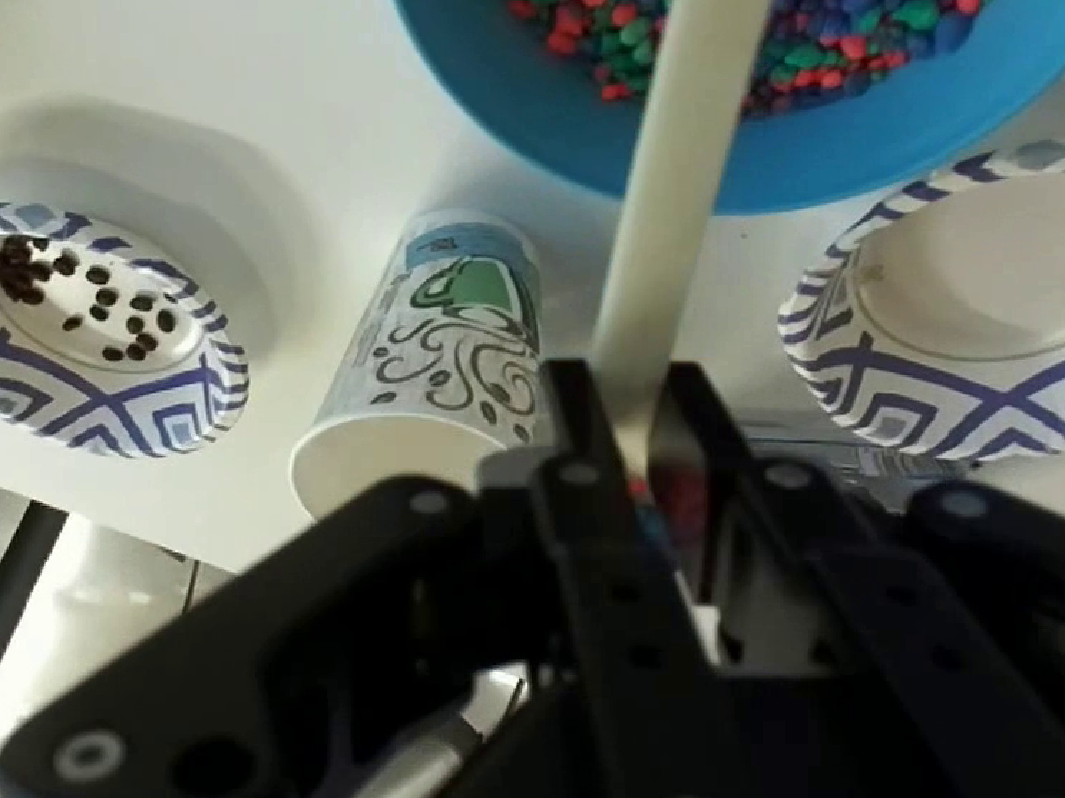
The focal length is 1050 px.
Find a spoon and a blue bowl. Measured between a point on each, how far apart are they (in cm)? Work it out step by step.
Spoon: pixel (690, 119), depth ≈ 14.2 cm
Blue bowl: pixel (562, 142), depth ≈ 30.1 cm
Difference across the image ≈ 2.5 cm
Depth difference = 30.1 - 14.2 = 15.9 cm
Distance = sqrt(difference across the image^2 + depth difference^2) = sqrt(2.5^2 + 15.9^2) = 16.1 cm
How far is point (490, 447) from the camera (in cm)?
31.9
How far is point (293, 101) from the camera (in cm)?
37.7
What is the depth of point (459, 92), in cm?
28.5
